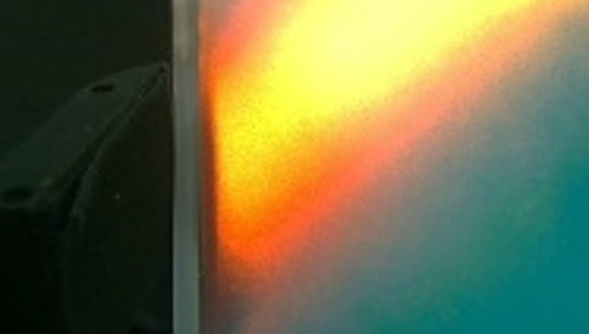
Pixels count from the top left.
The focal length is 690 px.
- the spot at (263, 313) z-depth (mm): 84
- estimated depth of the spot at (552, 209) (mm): 83
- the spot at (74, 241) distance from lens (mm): 70
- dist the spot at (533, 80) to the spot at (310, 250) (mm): 36
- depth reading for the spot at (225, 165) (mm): 89
